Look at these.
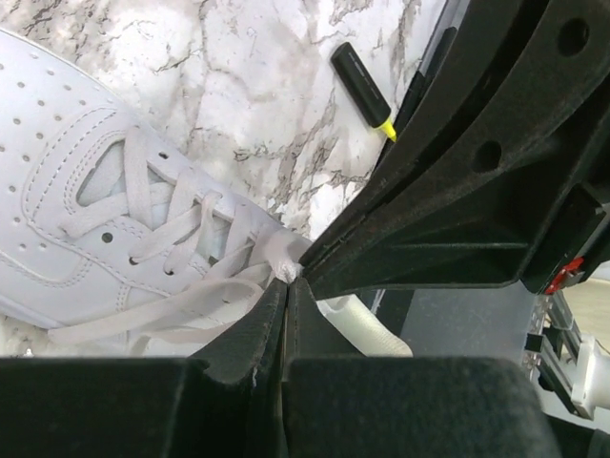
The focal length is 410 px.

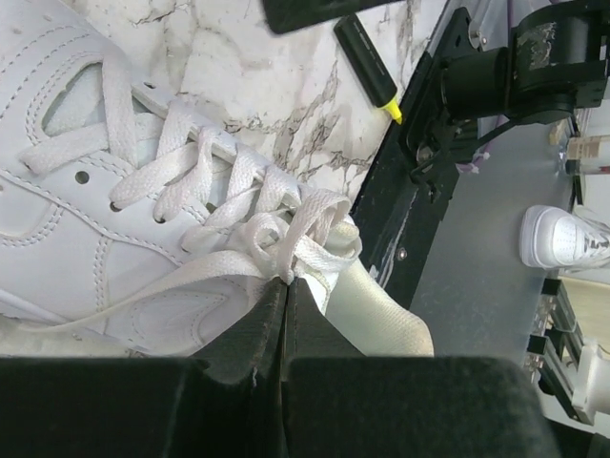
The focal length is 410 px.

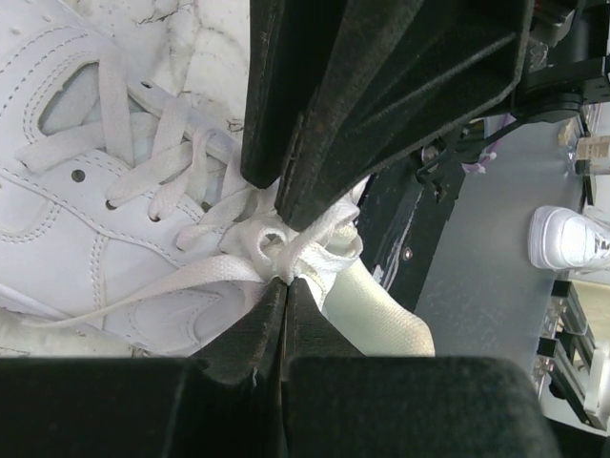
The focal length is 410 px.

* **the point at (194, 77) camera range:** 235 mm
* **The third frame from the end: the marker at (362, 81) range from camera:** 352 mm
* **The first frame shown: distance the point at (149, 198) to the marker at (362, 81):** 250 mm
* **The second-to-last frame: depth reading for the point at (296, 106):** 291 mm
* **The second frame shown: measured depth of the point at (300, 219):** 142 mm
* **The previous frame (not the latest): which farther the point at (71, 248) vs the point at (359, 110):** the point at (359, 110)
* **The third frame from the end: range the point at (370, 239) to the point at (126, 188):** 95 mm
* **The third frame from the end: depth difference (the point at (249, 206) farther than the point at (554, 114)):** 81 mm
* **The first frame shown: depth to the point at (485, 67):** 112 mm
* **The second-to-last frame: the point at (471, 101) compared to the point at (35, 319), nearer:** the point at (35, 319)
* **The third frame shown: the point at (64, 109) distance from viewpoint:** 127 mm
